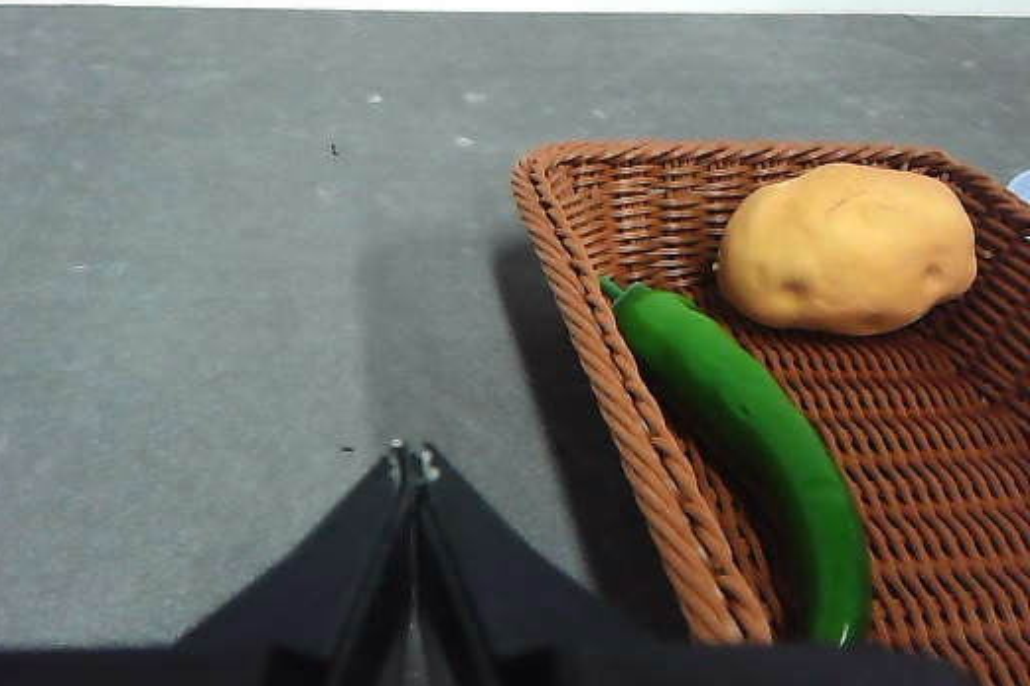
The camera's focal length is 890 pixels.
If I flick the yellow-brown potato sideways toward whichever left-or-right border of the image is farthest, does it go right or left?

left

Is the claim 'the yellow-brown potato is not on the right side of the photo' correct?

no

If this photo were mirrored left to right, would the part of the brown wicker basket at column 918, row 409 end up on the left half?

yes

